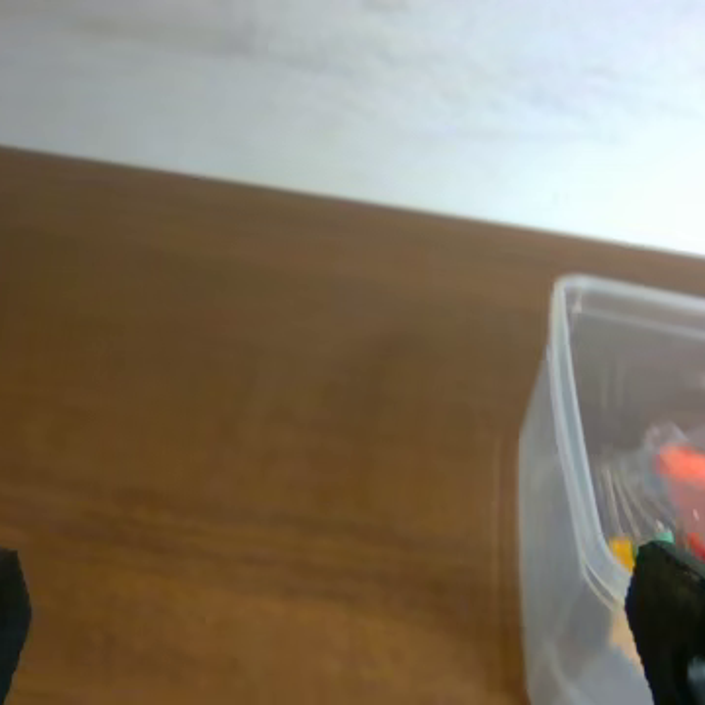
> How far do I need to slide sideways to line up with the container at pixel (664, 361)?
16.6 centimeters to the right or so.
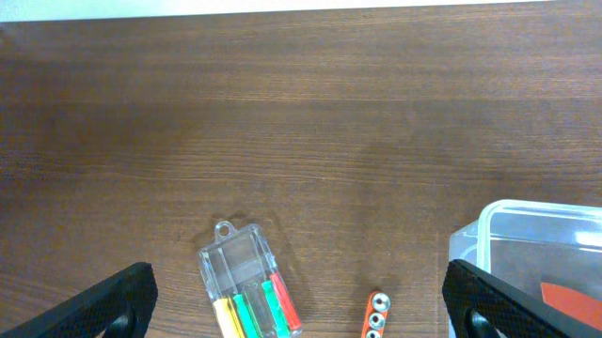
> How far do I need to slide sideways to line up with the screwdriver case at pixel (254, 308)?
4.6 centimeters to the left or so.
